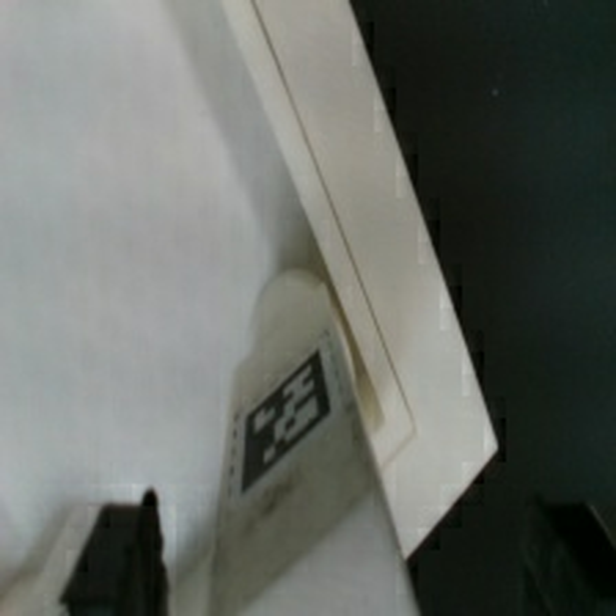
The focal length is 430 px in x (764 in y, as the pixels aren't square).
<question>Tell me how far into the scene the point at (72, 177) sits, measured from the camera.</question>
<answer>I'd estimate 140 millimetres.</answer>
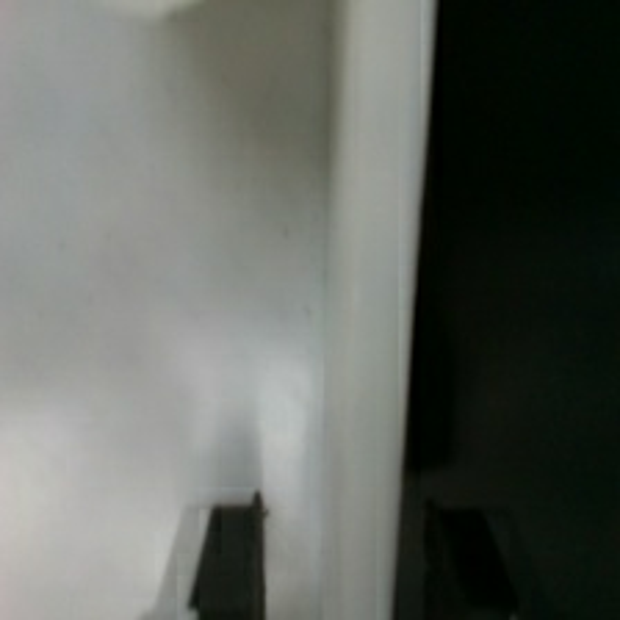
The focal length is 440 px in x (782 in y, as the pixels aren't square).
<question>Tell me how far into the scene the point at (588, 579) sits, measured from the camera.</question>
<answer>I'd estimate 112 millimetres.</answer>
